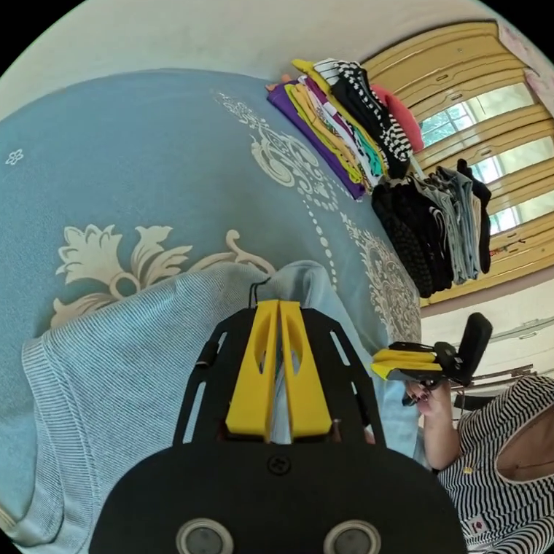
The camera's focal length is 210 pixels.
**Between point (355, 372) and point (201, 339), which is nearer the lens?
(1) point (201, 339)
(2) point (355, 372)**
(2)

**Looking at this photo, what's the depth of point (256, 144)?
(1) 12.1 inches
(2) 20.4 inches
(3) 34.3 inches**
(1)

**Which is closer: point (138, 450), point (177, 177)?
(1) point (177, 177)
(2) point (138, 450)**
(2)

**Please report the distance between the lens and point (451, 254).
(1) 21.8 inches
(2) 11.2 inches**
(1)

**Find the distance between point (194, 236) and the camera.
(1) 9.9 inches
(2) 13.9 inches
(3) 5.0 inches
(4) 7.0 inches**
(4)

